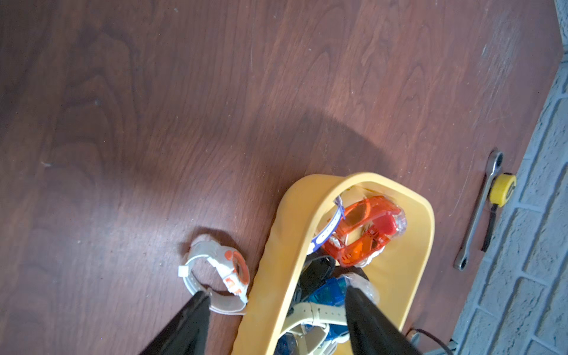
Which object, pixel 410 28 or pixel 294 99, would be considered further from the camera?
pixel 410 28

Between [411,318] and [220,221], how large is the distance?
0.414 meters

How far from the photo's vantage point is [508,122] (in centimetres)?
39.1

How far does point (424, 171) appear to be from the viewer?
0.289 metres

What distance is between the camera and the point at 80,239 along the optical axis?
12.3 centimetres

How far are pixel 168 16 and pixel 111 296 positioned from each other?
0.579ft

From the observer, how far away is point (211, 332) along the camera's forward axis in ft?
0.582

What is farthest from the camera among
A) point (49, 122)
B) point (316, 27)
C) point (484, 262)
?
point (484, 262)

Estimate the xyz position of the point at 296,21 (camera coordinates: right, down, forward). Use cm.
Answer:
(1.3, -12.0, 15.8)

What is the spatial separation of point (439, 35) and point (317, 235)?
11.06 inches

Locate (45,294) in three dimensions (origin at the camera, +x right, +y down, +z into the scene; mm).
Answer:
(-144, 64, 121)

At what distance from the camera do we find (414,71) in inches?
9.27

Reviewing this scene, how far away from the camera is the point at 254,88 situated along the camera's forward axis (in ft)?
0.505

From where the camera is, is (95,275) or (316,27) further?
(316,27)

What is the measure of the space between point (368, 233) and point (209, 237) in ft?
0.537

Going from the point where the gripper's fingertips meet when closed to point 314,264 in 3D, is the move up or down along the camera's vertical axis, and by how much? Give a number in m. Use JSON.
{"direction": "down", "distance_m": 0.024}

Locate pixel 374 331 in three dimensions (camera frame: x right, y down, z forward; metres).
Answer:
(0.033, 0.049, 0.069)

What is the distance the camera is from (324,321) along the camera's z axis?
0.541 feet

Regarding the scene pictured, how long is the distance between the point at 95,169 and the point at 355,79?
0.220 meters

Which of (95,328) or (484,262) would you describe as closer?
(95,328)

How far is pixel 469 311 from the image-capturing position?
512mm

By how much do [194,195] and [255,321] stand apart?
103 millimetres

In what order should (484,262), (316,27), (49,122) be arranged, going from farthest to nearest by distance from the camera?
(484,262), (316,27), (49,122)

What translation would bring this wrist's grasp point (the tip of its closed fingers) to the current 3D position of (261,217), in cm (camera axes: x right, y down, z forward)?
(-1.8, -2.0, 8.3)

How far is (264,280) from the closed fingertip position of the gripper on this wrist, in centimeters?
7.2

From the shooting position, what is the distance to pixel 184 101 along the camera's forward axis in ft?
0.441

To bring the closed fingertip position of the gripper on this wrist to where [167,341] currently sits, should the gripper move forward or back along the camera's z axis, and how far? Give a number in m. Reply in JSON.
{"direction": "back", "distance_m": 0.035}
